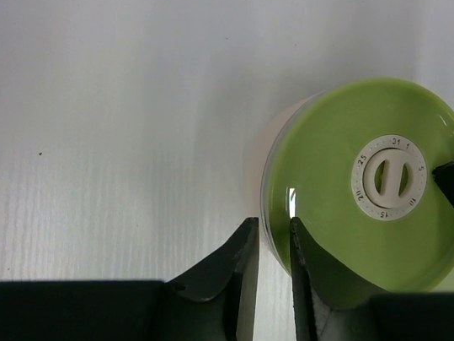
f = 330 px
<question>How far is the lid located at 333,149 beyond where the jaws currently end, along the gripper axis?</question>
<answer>roughly 0.028 m</answer>
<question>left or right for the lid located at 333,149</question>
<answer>right</answer>
